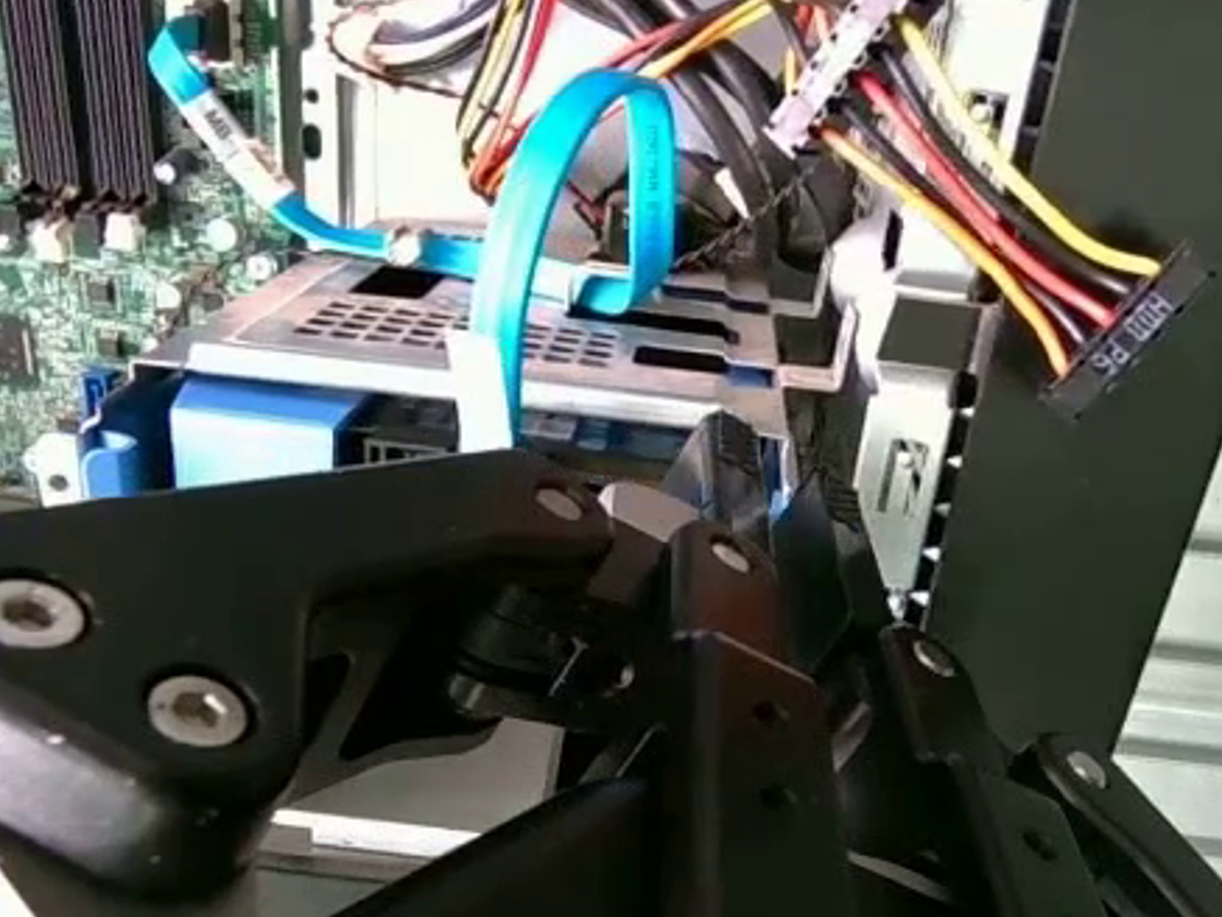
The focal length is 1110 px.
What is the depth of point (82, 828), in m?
0.066
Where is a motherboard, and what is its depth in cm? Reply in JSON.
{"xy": [4, 222], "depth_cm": 29.9}
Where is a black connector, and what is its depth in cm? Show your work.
Position in the image: (1111, 356)
Edges: (1059, 409), (1199, 261)
Size in pixels = √((1199 − 1059)² + (409 − 261)²) = 204 px
Real size ≈ 2.2 cm
Depth = focal length × real size ÷ size in pixels = 1110 × 2.2 ÷ 204 = 12.0 cm
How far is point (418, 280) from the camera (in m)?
0.240
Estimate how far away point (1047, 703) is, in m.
0.172
